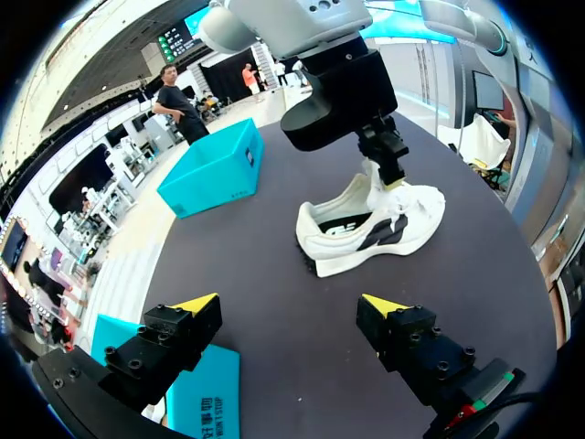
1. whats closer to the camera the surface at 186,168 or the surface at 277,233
the surface at 277,233
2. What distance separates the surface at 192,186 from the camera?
50 cm
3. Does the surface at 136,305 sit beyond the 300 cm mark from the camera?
nope
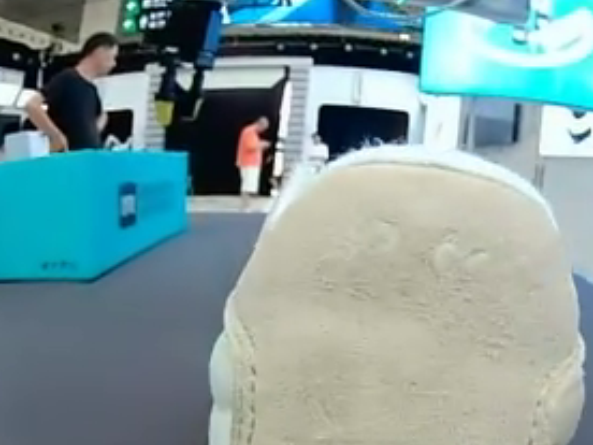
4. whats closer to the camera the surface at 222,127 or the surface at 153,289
the surface at 153,289
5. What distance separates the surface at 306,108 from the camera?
733 cm
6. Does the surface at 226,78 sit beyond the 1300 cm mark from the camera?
nope
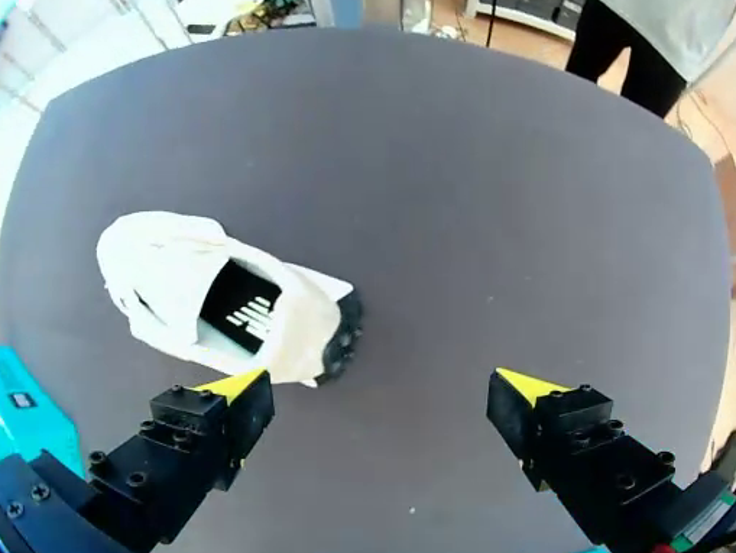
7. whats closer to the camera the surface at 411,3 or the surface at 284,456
the surface at 284,456
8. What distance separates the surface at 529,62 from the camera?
29 cm
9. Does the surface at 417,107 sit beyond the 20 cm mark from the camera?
yep
